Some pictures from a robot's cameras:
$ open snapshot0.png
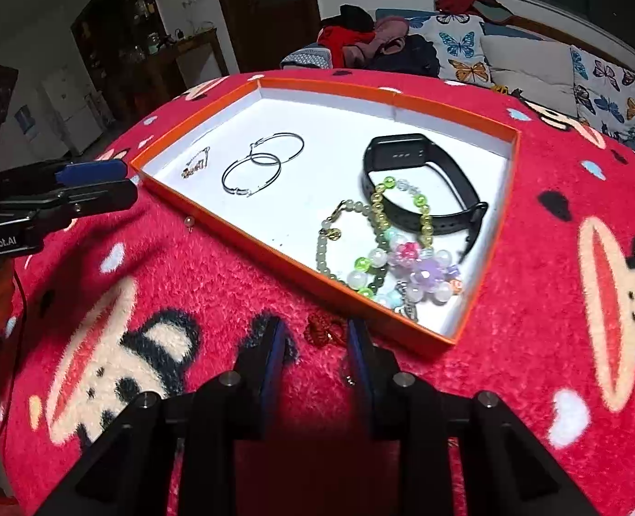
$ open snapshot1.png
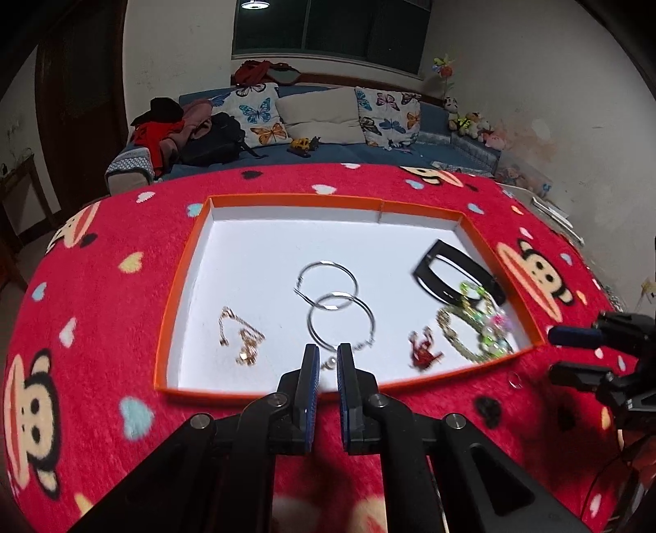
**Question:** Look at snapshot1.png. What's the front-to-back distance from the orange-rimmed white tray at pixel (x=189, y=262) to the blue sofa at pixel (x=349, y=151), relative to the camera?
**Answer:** 117.8 centimeters

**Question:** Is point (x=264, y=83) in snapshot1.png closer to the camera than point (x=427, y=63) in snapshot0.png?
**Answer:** No

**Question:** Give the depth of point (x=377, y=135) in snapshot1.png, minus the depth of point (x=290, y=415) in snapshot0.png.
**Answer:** 141.4 centimeters

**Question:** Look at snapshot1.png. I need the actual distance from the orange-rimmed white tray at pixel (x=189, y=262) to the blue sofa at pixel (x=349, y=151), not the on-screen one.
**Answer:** 143.4 centimeters

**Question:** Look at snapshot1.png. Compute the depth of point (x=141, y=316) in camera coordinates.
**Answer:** 16.6 centimeters

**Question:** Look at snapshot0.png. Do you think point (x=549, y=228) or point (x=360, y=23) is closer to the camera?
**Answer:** Point (x=549, y=228)

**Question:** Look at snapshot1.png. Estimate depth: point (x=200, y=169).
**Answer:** 100.1 centimeters

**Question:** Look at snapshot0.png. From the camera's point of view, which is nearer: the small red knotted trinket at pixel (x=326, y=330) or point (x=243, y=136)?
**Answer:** The small red knotted trinket at pixel (x=326, y=330)

